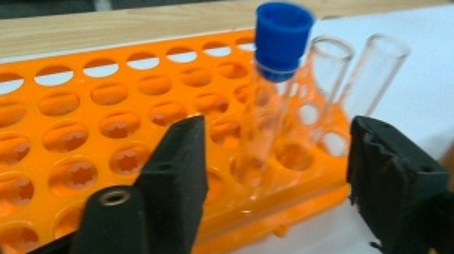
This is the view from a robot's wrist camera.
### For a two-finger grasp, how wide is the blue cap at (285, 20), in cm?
1.4 centimetres

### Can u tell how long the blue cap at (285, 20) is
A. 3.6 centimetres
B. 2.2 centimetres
B.

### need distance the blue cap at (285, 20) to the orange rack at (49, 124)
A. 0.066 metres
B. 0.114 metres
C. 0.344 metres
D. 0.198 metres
B.

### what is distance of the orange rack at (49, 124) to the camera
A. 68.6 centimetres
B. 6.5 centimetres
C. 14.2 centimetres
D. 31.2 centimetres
C.

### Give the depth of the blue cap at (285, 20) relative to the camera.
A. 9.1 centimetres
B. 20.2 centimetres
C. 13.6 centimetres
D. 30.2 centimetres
A.

